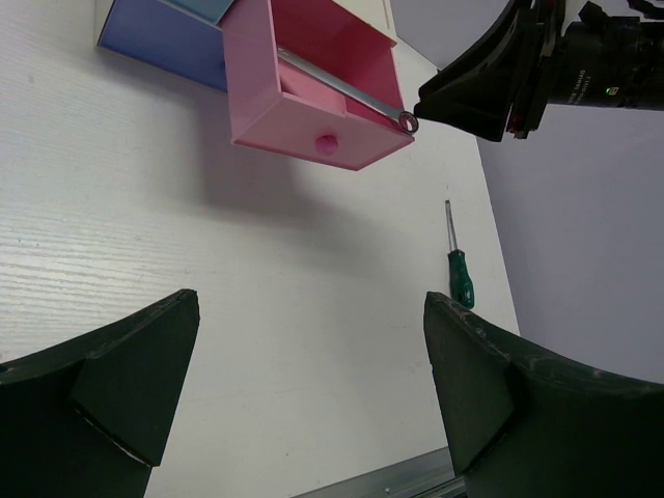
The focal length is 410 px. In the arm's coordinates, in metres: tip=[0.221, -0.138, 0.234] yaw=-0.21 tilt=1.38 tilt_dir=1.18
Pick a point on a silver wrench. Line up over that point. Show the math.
Silver wrench: pixel (405, 119)
Spot straight below the gripper: (112, 365)
Gap right in the picture ≈ 0.155 m
Gap up in the picture ≈ 0.217 m
Picture right, in the arm's axes = (cos(yaw), sin(yaw)) = (cos(-0.21), sin(-0.21)) = (0.978, -0.208)
Picture up, in the arm's axes = (-sin(yaw), cos(yaw)) = (0.208, 0.978)
Move = gap right × picture right + gap up × picture up = 0.155 × (0.978, -0.208) + 0.217 × (0.208, 0.978) = (0.197, 0.180) m
New position = tip + move = (0.221, -0.138) + (0.197, 0.180) = (0.418, 0.042) m
Length of the move = √(0.197² + 0.180²) = 0.267 m
Lined up to begin with (within 0.02 m)? 0.267 ≥ 0.02, so no
